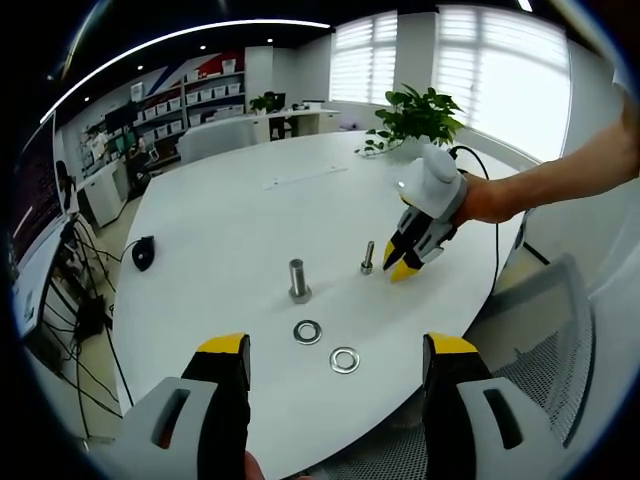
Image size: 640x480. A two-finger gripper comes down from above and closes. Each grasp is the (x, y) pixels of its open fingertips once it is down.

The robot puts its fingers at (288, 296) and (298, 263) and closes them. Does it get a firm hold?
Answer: Yes

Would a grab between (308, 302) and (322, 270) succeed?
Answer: No

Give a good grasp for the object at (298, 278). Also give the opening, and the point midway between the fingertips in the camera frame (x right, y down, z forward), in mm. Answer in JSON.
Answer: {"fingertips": [[287, 280], [308, 279]], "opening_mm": 29, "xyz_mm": [-43, 48, 280]}

